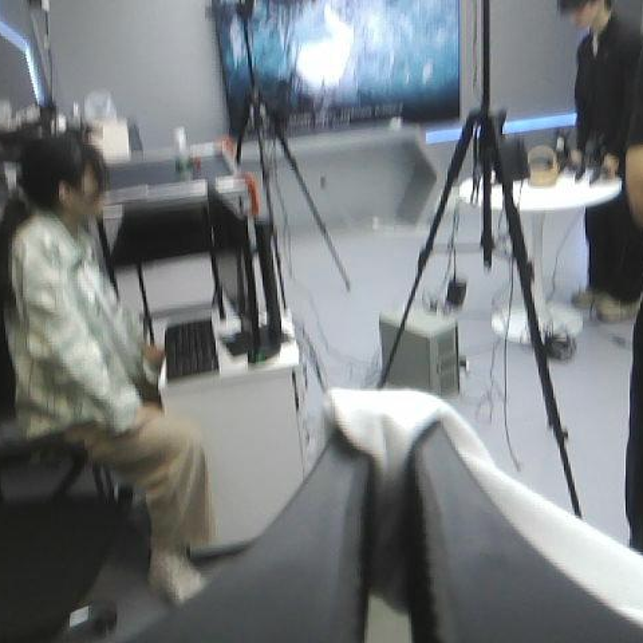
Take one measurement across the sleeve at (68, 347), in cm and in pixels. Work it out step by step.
Physical size ≈ 46.3 cm
Opposite edges: (12, 253), (118, 431)
Size in the image = √((118 − 12)² + (431 − 253)²) = 207 px
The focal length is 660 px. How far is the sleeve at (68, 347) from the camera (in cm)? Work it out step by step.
Depth = focal length × physical size ÷ size in the image = 660 × 46.3 ÷ 207 = 147.6 cm
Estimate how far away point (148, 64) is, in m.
3.30
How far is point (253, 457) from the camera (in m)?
1.91
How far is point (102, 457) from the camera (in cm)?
162.9
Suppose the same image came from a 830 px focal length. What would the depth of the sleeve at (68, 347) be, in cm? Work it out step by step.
Depth = focal length × physical size ÷ size in the image = 830 × 46.3 ÷ 207 = 185.6 cm
